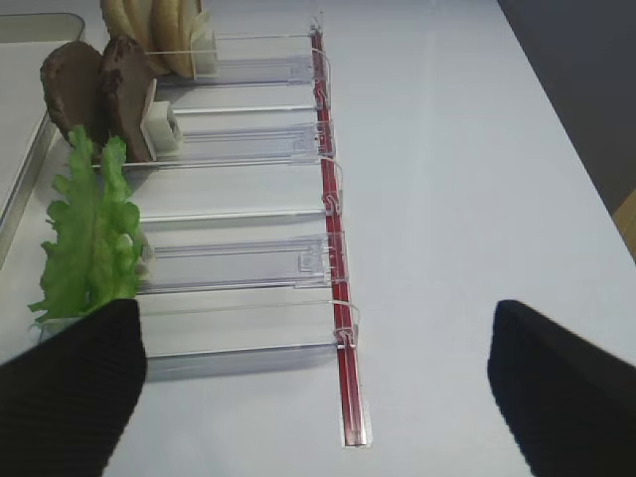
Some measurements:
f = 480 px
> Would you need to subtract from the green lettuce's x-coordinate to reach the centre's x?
no
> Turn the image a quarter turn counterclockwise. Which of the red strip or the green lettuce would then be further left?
the green lettuce
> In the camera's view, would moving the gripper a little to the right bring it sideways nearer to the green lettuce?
no
